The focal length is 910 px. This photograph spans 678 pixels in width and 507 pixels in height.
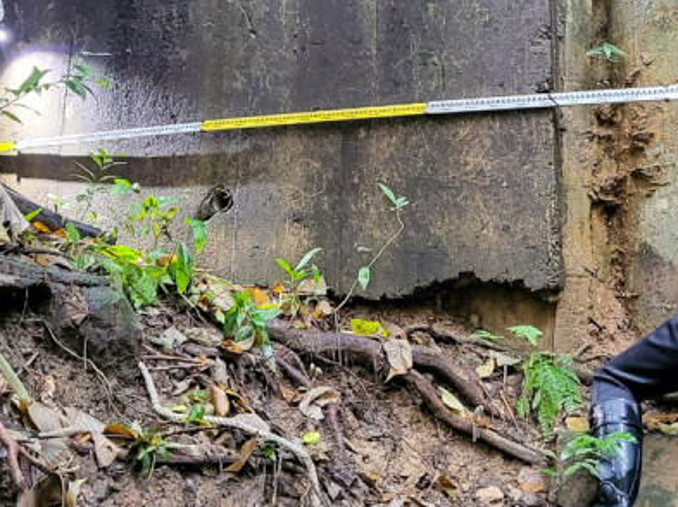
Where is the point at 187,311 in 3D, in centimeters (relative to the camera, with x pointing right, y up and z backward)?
(-58, -22, -363)

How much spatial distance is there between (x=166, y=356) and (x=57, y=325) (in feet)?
1.37

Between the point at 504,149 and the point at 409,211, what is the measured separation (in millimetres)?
528

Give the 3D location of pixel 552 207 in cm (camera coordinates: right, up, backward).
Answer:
(93, 20, -388)

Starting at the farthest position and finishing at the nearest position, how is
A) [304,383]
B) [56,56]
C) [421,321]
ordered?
[56,56]
[421,321]
[304,383]

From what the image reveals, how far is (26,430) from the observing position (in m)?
2.43

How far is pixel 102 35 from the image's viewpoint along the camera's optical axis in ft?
17.0

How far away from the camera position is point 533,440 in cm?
357

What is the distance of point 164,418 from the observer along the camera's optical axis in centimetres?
289

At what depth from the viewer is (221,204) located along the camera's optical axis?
186 inches

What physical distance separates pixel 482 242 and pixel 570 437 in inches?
39.3

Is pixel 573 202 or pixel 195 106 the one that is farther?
pixel 195 106

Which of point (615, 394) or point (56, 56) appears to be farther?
point (56, 56)

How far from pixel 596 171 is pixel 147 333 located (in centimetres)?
205

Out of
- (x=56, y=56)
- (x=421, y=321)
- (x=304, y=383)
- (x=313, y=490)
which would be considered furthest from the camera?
(x=56, y=56)

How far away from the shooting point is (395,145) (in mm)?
4271

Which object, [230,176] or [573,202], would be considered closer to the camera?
[573,202]

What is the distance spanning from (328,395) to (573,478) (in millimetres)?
921

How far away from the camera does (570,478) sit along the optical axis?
10.5ft

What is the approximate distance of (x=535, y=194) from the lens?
12.8 feet

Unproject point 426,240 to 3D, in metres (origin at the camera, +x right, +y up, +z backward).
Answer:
(0.40, 0.06, -4.15)

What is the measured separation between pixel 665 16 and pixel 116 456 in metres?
3.00

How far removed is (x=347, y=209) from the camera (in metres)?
4.34
